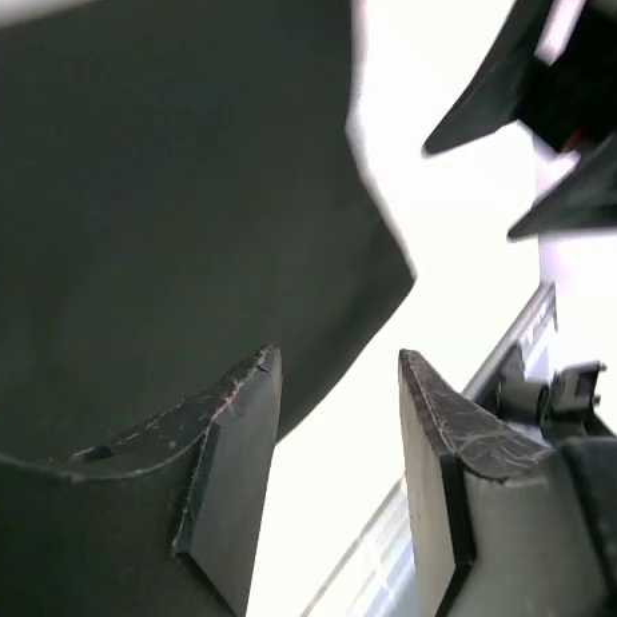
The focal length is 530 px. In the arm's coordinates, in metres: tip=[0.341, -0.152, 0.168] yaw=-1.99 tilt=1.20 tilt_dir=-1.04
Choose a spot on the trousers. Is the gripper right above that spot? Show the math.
Trousers: at (140, 176)
Going straight down, the gripper lands at: (59, 333)
Error right in the picture ≈ 0.041 m
Error up in the picture ≈ 0.078 m
Picture right, in the arm's axes = (cos(yaw), sin(yaw)) = (cos(-1.99), sin(-1.99)) = (-0.407, -0.913)
Picture up, in the arm's axes = (-sin(yaw), cos(yaw)) = (0.913, -0.407)
Move = error right × picture right + error up × picture up = 0.041 × (-0.407, -0.913) + 0.078 × (0.913, -0.407) = (0.055, -0.069) m
New position = tip + move = (0.341, -0.152) + (0.055, -0.069) = (0.396, -0.221) m
Length of the move = √(0.055² + (-0.069)²) = 0.088 m
Lined up (within 0.02 m)? 0.088 ≥ 0.02, so no
